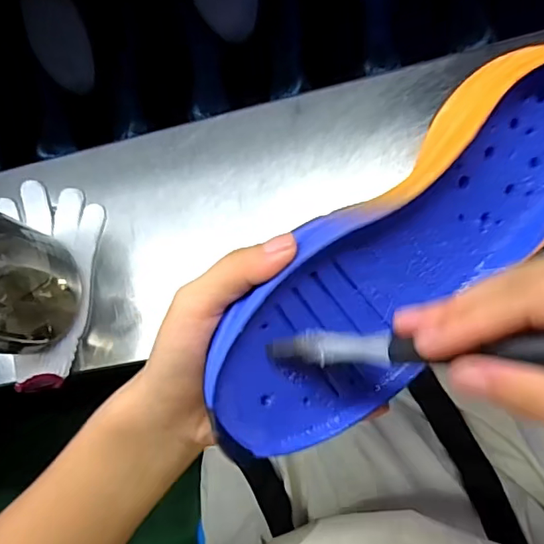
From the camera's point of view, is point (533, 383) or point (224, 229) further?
point (224, 229)

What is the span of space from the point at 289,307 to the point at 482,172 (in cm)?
11.7

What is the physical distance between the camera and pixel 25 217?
0.589 meters

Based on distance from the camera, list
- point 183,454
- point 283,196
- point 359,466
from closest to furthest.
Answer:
1. point 183,454
2. point 359,466
3. point 283,196

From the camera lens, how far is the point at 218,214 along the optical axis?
0.544 m

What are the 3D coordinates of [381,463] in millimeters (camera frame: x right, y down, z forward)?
(87, 152, 395)

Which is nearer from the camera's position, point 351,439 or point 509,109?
point 509,109

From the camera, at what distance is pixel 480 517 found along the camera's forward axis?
0.356 meters

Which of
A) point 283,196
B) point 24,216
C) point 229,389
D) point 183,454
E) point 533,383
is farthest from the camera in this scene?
point 24,216

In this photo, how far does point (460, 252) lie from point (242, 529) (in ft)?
1.048

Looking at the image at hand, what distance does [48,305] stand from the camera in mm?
540

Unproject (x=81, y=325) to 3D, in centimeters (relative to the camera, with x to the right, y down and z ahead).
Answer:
(-20.2, 5.8, 54.8)

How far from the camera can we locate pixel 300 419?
240 millimetres

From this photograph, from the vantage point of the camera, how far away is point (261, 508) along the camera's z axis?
437 millimetres

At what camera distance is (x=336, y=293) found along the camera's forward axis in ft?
0.810

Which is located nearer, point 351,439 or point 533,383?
point 533,383

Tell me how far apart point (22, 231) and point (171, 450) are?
320 mm

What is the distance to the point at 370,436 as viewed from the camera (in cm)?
42.0

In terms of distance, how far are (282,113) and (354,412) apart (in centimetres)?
38.0

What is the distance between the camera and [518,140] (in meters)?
0.272

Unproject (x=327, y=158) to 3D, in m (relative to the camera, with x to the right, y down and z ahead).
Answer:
(0.054, -0.107, 0.536)

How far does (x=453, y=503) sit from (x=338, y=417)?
0.186 m

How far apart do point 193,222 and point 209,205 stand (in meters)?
0.024
